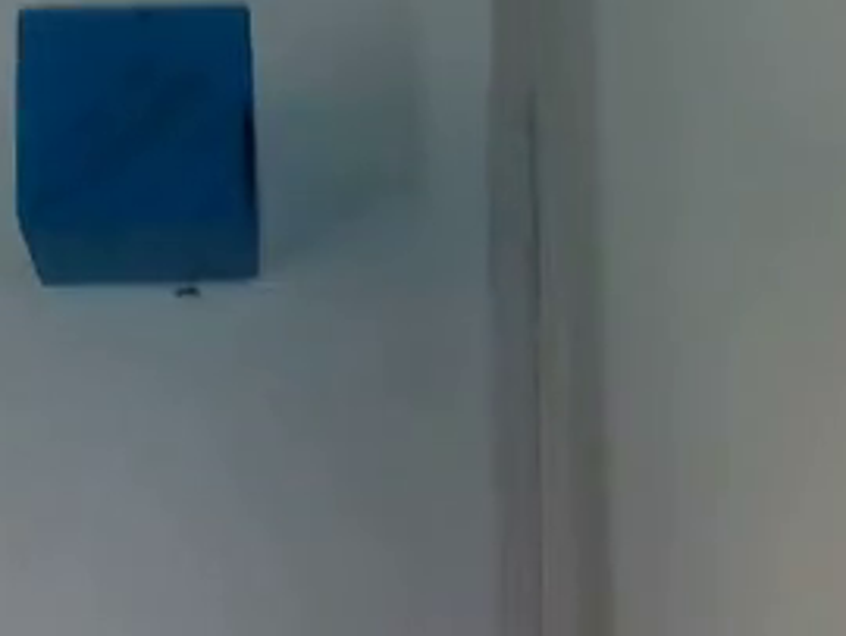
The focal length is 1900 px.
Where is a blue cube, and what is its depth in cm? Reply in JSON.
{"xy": [133, 95], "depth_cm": 38.8}
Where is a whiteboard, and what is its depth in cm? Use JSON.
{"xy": [51, 540], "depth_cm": 40.2}
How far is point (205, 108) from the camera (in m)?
0.388
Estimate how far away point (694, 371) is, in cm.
42.3
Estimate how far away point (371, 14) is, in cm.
45.3
